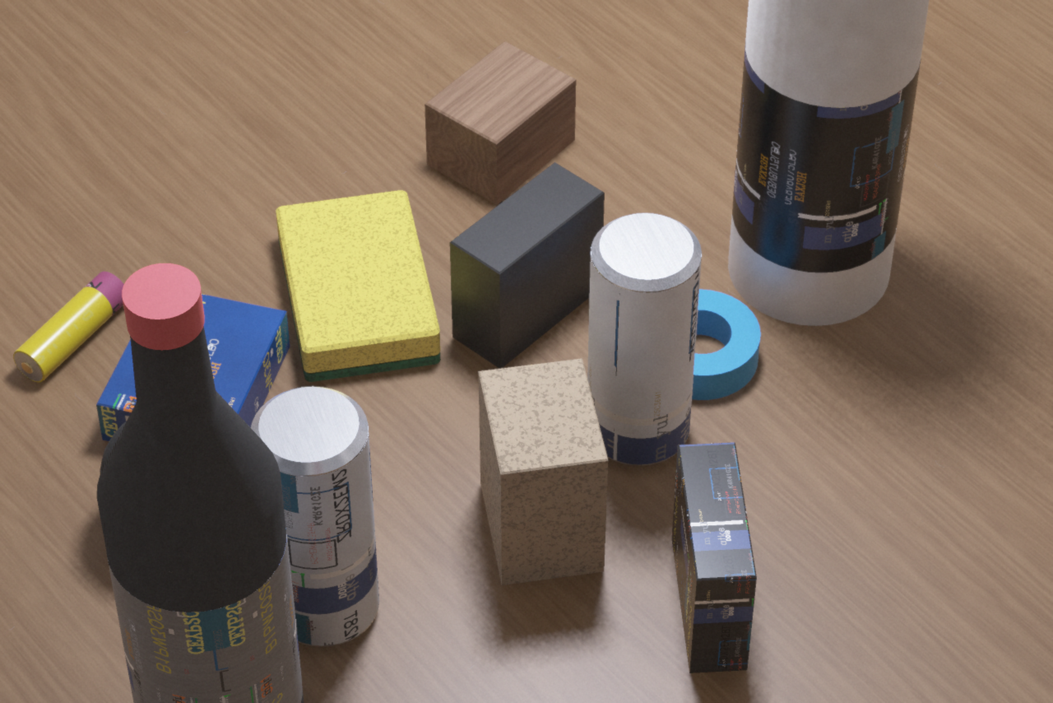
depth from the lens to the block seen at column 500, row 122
1.46m or so.
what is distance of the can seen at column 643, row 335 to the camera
Its depth is about 1.28m.
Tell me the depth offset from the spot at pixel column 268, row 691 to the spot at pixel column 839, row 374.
0.24m farther.
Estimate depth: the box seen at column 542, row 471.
Looks like 1.24m.
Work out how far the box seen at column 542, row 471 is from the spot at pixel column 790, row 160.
About 0.22m, straight-line.
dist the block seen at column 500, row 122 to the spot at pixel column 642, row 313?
They're about 0.23m apart.
